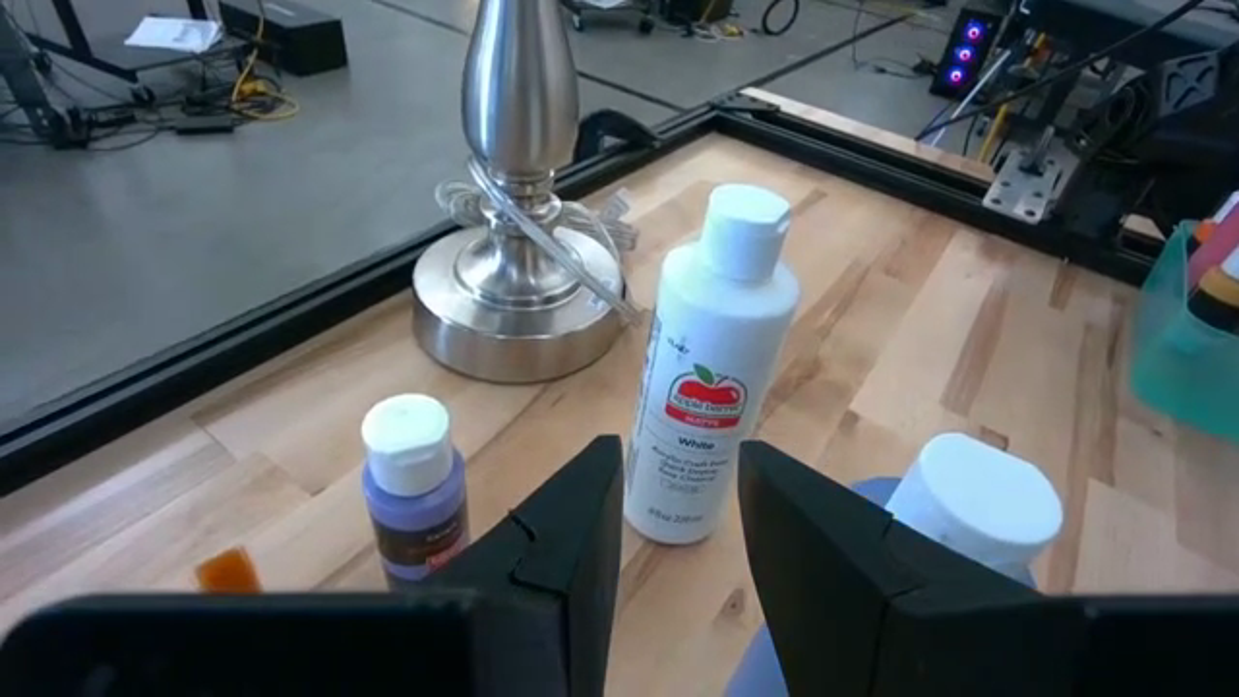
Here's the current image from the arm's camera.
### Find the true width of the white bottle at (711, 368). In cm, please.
4.6 centimetres.

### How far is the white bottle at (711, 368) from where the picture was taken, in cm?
21.7 centimetres.

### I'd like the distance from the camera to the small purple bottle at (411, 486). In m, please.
0.199 metres.

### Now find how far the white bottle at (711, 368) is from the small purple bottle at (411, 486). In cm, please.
10.6 centimetres.

